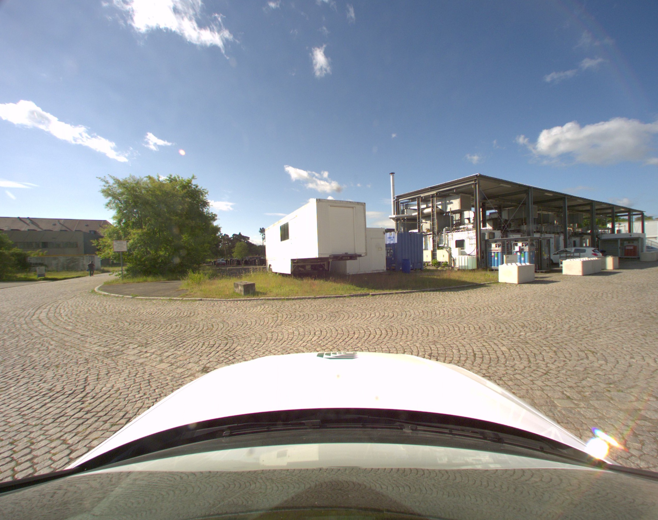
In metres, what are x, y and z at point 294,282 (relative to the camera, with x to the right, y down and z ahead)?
(-1.88, 1.16, 11.89)

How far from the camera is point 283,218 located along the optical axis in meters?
14.8

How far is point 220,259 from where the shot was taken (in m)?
48.0

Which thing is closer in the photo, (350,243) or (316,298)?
(316,298)

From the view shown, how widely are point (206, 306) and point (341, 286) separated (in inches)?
200

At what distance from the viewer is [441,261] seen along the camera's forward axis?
67.6ft

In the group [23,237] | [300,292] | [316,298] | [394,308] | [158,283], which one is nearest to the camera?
[394,308]

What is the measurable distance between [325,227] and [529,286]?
8.62 metres

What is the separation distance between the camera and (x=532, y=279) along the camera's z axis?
37.8ft

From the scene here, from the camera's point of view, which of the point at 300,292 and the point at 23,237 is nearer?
the point at 300,292

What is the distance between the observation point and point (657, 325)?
489 cm

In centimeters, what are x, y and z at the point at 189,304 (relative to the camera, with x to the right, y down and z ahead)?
(-508, 161, 868)

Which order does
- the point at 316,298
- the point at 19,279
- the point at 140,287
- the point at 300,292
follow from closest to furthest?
the point at 316,298, the point at 300,292, the point at 140,287, the point at 19,279

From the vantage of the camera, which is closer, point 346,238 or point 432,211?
point 346,238

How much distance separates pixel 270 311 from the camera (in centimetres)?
717

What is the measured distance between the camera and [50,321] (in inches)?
280

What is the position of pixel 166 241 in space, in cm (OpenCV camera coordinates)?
(-1394, -141, 2057)

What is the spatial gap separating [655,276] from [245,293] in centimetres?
1952

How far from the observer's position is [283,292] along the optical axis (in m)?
9.72

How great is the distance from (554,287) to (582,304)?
3.59 meters

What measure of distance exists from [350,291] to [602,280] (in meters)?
11.7

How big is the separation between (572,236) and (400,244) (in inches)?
1175

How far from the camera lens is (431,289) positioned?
9.86 m
